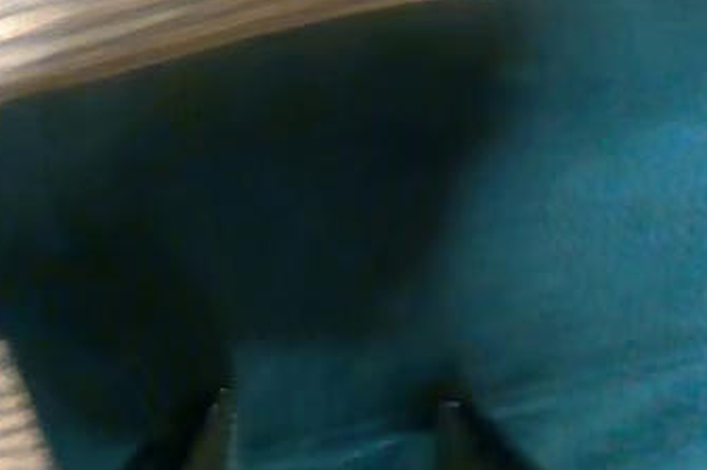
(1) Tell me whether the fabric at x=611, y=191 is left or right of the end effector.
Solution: right
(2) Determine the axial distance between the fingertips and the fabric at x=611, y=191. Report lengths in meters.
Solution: 0.015 m
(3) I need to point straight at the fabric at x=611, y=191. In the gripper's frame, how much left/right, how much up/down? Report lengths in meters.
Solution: 0.039 m right, 0.028 m up
